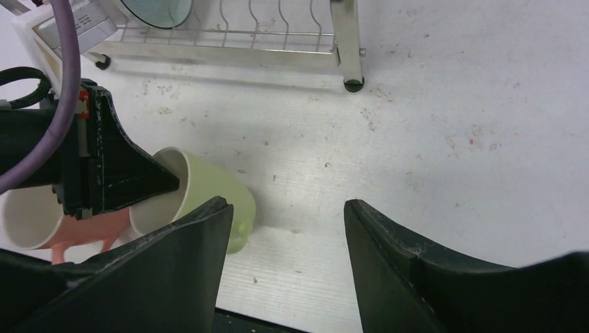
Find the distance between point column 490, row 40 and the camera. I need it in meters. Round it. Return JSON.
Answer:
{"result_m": 0.32}
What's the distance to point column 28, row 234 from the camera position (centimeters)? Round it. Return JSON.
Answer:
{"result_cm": 31}
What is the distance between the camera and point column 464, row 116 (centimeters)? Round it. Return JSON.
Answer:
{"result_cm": 31}
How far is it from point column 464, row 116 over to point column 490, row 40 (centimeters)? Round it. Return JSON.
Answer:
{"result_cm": 9}
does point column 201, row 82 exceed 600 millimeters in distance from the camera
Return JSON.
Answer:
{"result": false}
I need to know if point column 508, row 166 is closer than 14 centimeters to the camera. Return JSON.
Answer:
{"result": false}
